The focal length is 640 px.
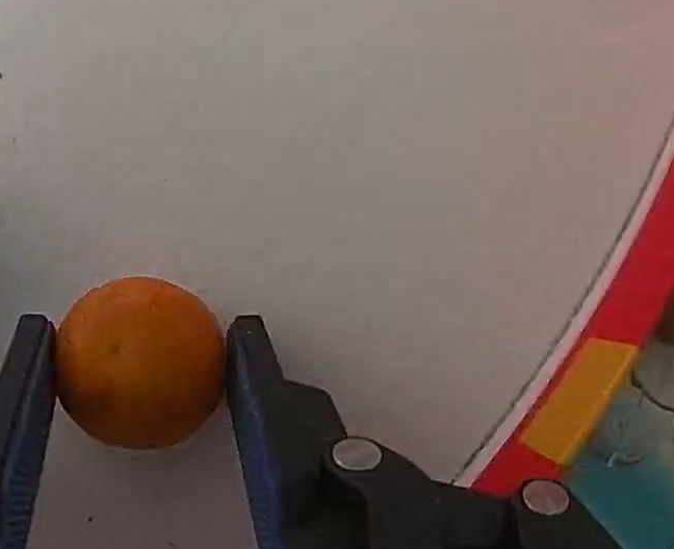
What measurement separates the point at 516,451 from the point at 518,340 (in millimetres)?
25

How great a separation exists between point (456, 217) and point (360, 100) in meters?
0.03

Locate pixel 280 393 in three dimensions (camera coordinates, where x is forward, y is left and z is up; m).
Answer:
(0.100, 0.008, -0.019)

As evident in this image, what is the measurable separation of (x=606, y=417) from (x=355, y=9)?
11.0cm

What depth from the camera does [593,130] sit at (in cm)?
13.9

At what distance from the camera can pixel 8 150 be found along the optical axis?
0.14m

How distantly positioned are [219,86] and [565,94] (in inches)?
3.19

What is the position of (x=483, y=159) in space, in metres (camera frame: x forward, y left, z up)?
(0.138, -0.033, 0.024)

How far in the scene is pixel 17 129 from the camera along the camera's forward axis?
0.14 meters

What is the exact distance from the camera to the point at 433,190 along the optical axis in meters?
0.14

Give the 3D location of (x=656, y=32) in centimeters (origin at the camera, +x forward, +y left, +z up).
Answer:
(14.1, -8.6, 5.4)

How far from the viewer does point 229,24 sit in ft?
0.46

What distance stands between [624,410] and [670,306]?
0.084ft

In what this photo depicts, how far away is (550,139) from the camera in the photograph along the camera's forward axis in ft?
0.46

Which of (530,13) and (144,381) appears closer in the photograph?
(144,381)

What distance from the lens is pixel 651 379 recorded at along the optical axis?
13.7 centimetres

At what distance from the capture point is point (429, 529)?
7.4 centimetres

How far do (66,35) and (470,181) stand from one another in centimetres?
10.2

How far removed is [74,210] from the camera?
13.4 cm

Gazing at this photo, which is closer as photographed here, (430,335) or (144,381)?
(144,381)
